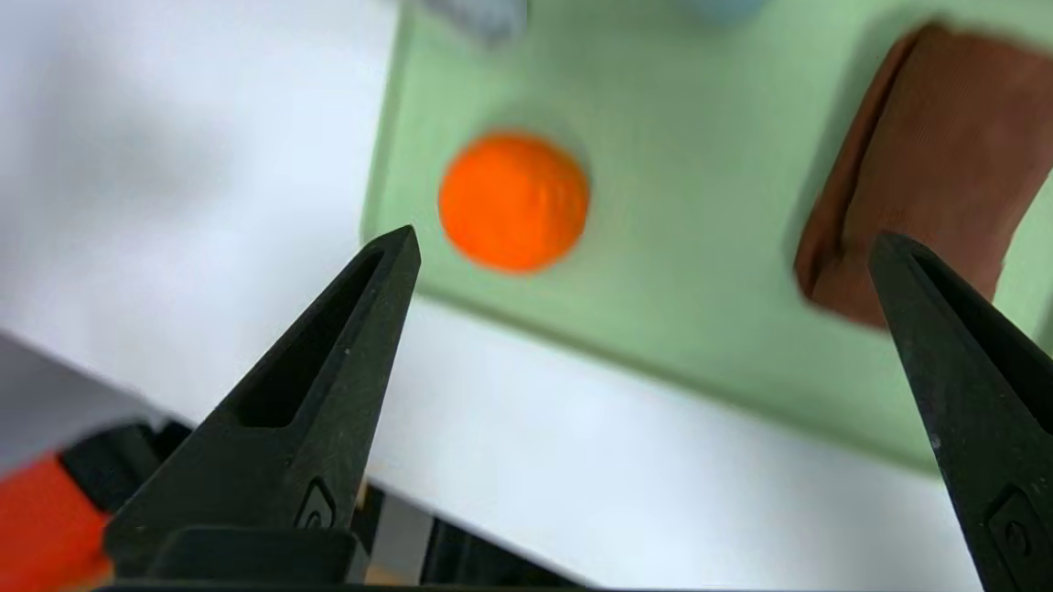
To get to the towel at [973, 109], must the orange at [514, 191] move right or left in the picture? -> right
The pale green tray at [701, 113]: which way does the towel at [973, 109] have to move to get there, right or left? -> left
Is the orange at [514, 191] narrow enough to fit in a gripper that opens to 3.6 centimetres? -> No.
